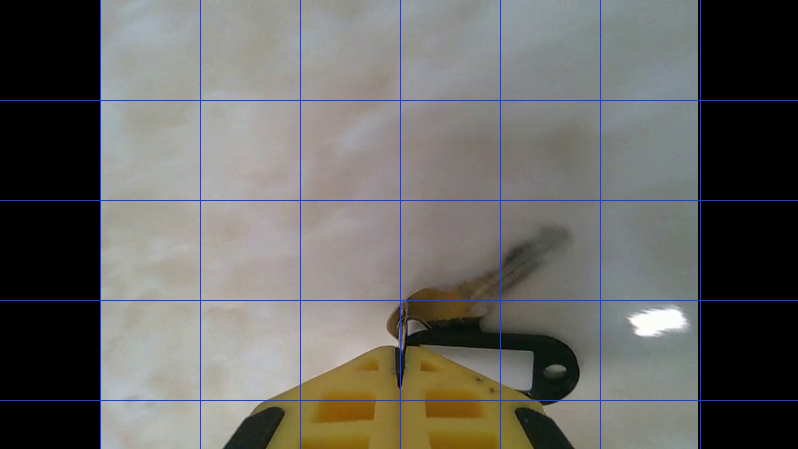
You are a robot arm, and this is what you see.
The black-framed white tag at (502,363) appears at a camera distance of ten centimetres.
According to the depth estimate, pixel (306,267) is twelve centimetres from the camera.
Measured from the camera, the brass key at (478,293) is ten centimetres away.
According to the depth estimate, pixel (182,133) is twelve centimetres from the camera.
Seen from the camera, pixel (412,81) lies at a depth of nine centimetres.
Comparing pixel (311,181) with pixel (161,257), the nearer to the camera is pixel (311,181).
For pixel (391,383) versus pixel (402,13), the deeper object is pixel (402,13).
